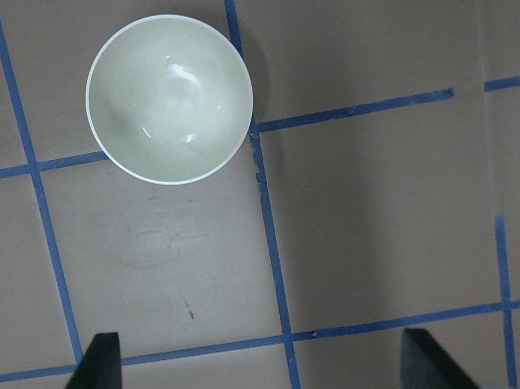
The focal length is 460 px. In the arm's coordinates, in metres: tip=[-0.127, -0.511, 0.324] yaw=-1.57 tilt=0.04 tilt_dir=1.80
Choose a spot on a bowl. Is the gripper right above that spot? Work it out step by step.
Bowl: at (170, 89)
Where the gripper would land: (247, 191)
Offset right in the picture ≈ -0.077 m
Offset up in the picture ≈ 0.108 m
Picture right, in the arm's axes = (cos(yaw), sin(yaw)) = (cos(-1.57), sin(-1.57)) = (0.001, -1.000)
Picture up, in the arm's axes = (-sin(yaw), cos(yaw)) = (1.000, 0.001)
Move = offset right × picture right + offset up × picture up = -0.077 × (0.001, -1.000) + 0.108 × (1.000, 0.001) = (0.108, 0.077) m
Goal = tip + move = (-0.127, -0.511) + (0.108, 0.077) = (-0.019, -0.434) m
Distance to move = √(0.108² + 0.077²) = 0.133 m
Lined up (within 0.02 m)? 0.133 ≥ 0.02, so no
